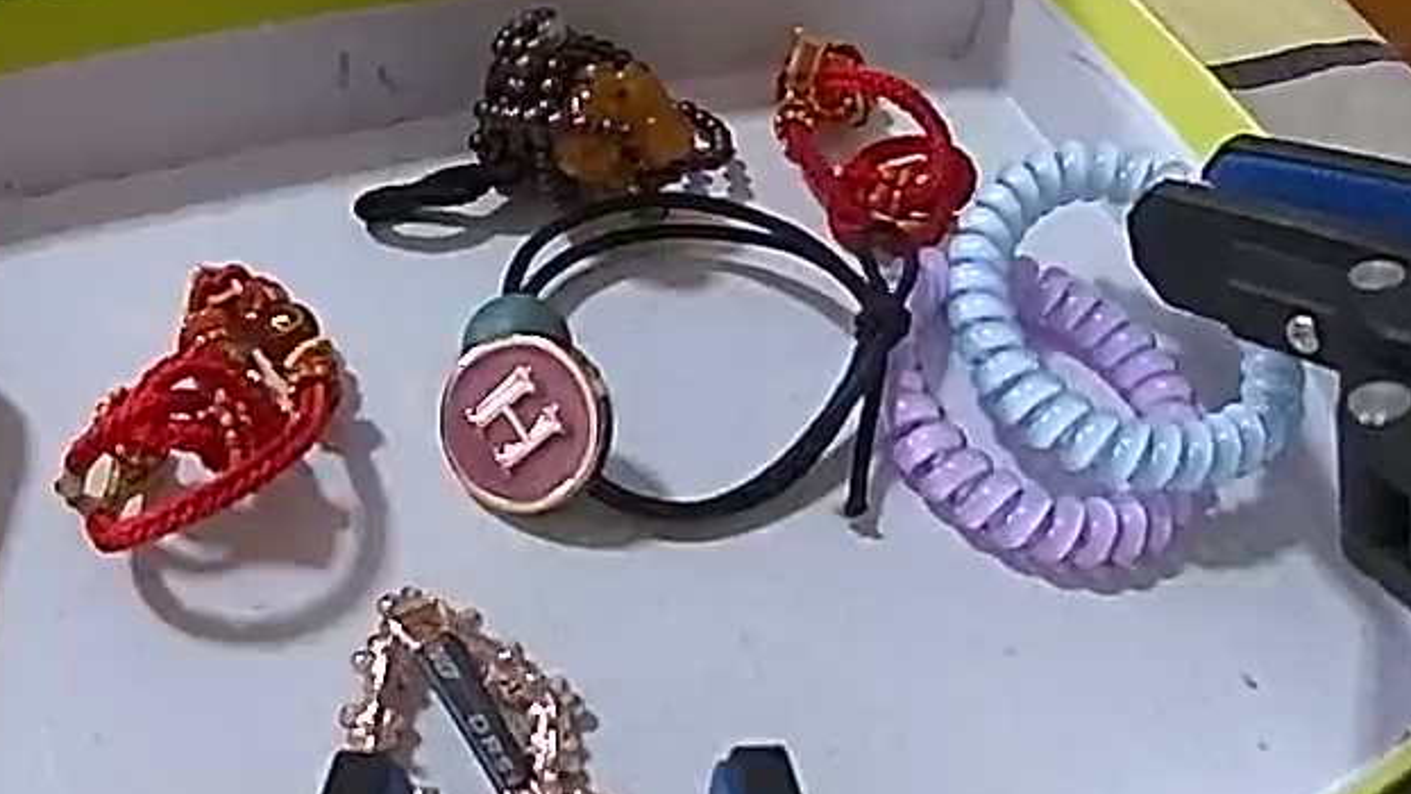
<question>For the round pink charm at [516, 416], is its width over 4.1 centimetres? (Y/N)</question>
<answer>N</answer>
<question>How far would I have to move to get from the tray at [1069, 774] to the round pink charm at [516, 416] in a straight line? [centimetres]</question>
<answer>About 7.8 centimetres</answer>
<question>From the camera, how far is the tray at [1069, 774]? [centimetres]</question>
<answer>About 15.5 centimetres</answer>
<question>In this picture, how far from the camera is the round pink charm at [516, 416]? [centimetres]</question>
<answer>About 16.1 centimetres</answer>
